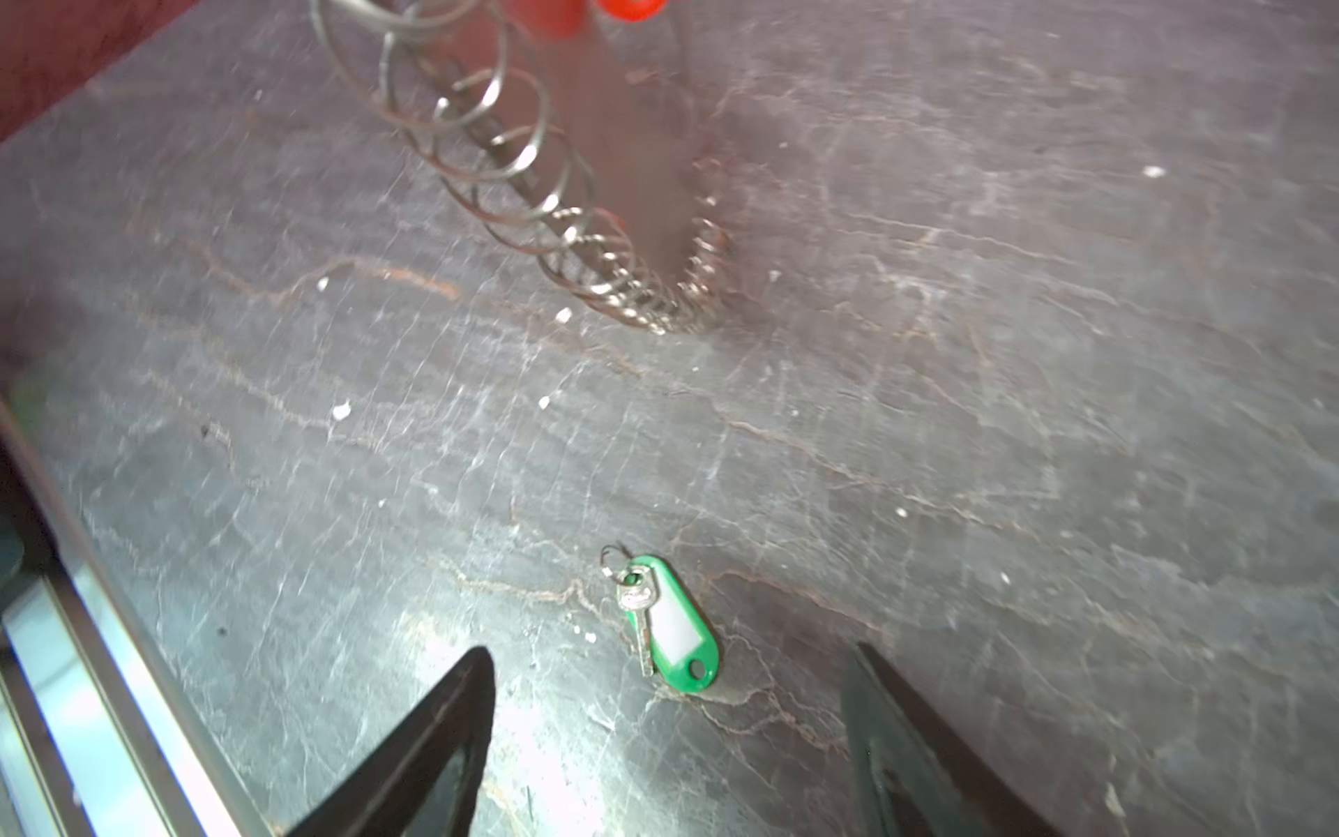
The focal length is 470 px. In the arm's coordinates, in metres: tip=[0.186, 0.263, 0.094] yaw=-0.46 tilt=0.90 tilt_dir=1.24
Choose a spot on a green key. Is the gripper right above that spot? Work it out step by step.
Green key: at (674, 622)
Where the gripper would land: (692, 656)
Error right in the image ~ -0.007 m
Error up in the image ~ 0.011 m
Image right, in the arm's axes = (cos(yaw), sin(yaw)) = (cos(-0.46), sin(-0.46)) = (0.896, -0.444)
Image up, in the arm's axes = (-sin(yaw), cos(yaw)) = (0.444, 0.896)
Move = error right * image right + error up * image up = -0.007 * (0.896, -0.444) + 0.011 * (0.444, 0.896) = (-0.001, 0.013) m
New position = tip + move = (0.186, 0.263) + (-0.001, 0.013) = (0.185, 0.276) m
Distance to move = sqrt((-0.001)**2 + 0.013**2) = 0.013 m
Lined up (within 0.02 m)? 0.013 < 0.02, so yes
